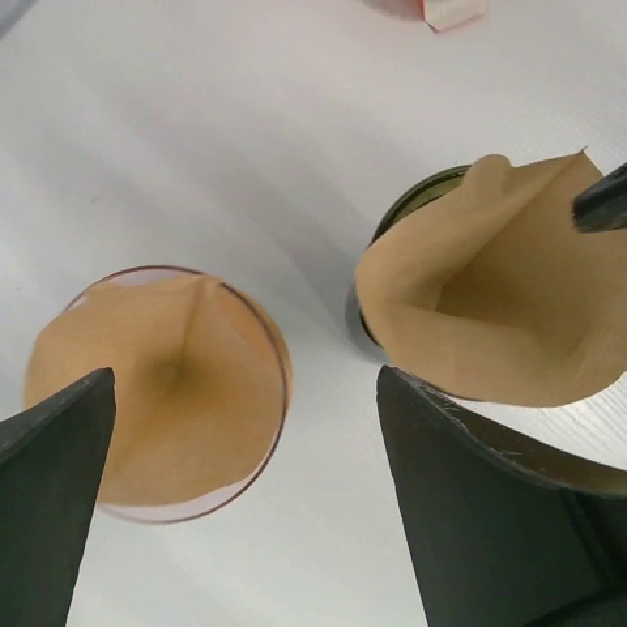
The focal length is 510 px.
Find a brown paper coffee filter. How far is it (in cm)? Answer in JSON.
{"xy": [500, 306], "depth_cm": 25.4}
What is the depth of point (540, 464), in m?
0.078
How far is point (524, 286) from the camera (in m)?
0.243
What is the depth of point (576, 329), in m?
0.222
